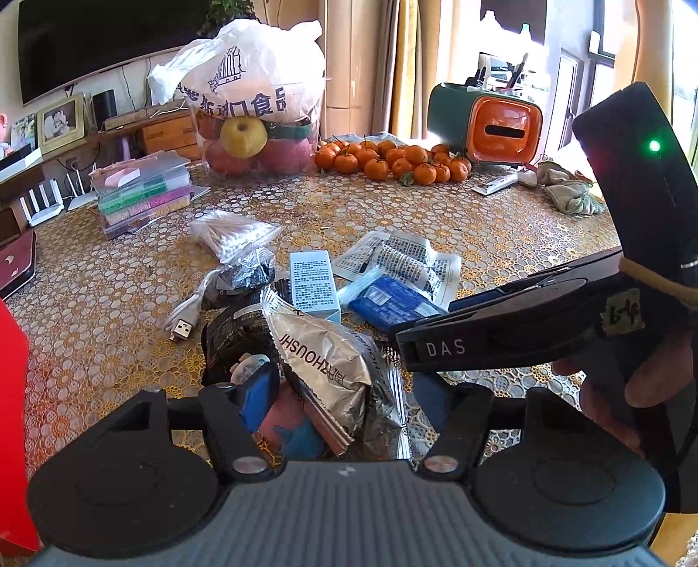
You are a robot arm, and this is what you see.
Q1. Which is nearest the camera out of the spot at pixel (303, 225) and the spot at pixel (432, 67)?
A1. The spot at pixel (303, 225).

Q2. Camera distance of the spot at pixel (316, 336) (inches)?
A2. 5.8 inches.

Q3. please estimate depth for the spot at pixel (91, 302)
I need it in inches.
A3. 9.9 inches.

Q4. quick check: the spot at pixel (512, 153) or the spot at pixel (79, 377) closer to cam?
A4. The spot at pixel (79, 377).

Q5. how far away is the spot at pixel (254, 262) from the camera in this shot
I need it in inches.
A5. 8.3 inches.

